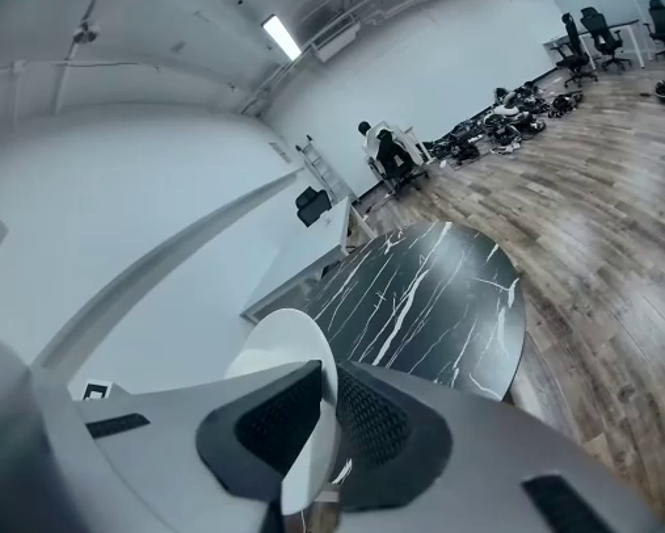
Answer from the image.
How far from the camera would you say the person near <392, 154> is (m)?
It's 2.442m away.
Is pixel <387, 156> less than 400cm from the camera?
Yes.
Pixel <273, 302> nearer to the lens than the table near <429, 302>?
No.
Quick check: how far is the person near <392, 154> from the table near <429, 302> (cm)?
They're about 267.7cm apart.
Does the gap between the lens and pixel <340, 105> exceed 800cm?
No.
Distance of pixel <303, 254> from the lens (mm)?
Its depth is about 1330mm.
